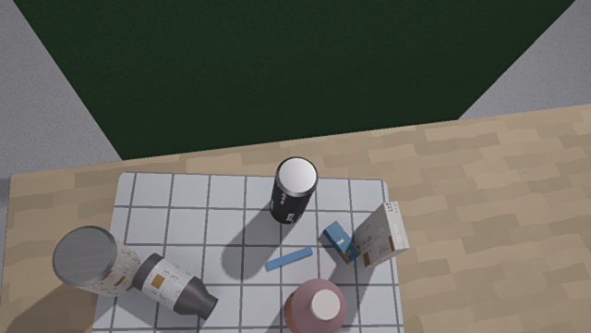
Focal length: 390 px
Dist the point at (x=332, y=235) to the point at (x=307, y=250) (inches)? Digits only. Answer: 1.7
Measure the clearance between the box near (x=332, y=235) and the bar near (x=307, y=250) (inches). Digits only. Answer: 1.1
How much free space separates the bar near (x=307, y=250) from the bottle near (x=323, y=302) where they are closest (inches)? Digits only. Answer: 1.5
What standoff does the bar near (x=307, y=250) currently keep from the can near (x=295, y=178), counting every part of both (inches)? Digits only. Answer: 1.6
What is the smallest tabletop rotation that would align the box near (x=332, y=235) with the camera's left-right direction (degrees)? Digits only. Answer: 53
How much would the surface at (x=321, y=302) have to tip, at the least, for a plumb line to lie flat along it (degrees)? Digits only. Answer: 90
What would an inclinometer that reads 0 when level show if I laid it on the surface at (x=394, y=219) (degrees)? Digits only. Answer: 0
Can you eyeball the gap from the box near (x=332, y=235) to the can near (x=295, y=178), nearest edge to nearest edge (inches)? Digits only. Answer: 1.5
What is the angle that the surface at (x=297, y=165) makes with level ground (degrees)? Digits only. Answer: 0
